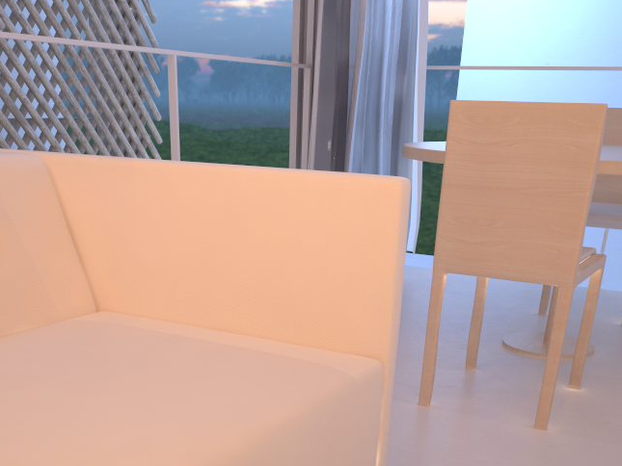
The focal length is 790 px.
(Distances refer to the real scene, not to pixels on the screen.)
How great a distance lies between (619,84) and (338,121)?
20.7 ft

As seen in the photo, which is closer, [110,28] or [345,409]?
[345,409]

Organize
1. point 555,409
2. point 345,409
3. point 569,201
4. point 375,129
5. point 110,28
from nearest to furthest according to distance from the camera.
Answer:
point 345,409, point 569,201, point 555,409, point 375,129, point 110,28

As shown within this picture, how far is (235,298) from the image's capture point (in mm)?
774

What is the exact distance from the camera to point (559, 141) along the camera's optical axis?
1.08m

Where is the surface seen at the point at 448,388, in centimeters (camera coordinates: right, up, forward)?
(22, -24, 128)

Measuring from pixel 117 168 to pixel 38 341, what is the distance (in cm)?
20

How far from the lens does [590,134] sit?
106 centimetres

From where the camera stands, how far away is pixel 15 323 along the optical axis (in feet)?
2.48

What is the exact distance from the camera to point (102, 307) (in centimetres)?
86

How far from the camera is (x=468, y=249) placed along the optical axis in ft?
3.74

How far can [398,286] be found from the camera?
0.71m

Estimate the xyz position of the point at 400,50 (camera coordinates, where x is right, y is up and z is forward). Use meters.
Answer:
(0.21, 0.40, 2.17)

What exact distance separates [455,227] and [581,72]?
7340mm

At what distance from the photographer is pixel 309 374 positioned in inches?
25.2

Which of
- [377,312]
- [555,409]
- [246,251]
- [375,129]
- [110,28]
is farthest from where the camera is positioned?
[110,28]

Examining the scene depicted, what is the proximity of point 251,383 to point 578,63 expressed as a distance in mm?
7950

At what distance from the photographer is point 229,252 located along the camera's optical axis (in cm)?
77

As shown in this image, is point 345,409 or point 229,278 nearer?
point 345,409

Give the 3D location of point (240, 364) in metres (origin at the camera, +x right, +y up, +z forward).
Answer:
(-0.06, -0.10, 0.65)

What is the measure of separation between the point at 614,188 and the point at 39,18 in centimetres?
275

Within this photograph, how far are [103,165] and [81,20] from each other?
351cm

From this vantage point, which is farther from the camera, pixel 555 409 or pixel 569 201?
pixel 555 409
